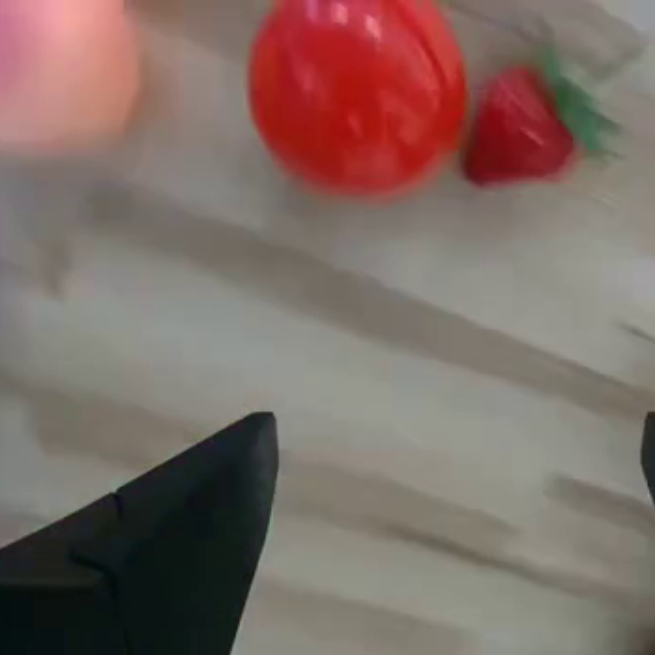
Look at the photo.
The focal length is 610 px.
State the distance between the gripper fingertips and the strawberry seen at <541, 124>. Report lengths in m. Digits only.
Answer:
0.091
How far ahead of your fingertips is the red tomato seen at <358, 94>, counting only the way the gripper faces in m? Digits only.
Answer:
0.056
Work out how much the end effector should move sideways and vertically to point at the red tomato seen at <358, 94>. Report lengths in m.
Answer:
left 0.025, up 0.058
